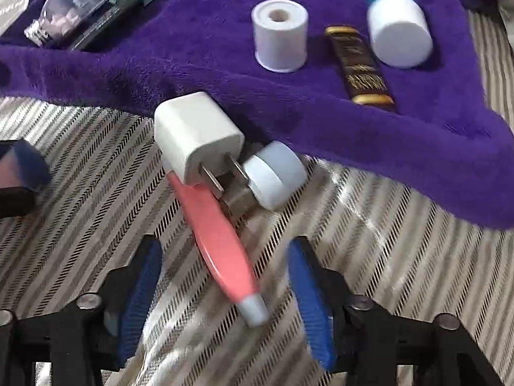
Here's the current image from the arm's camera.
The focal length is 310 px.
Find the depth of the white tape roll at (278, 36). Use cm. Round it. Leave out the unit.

14

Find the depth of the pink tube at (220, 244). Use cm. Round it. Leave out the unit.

12

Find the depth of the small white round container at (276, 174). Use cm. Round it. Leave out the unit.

12

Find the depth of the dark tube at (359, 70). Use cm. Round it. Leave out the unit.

15

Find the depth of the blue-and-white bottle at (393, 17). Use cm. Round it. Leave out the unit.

13

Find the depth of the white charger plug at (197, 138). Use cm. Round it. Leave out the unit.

12

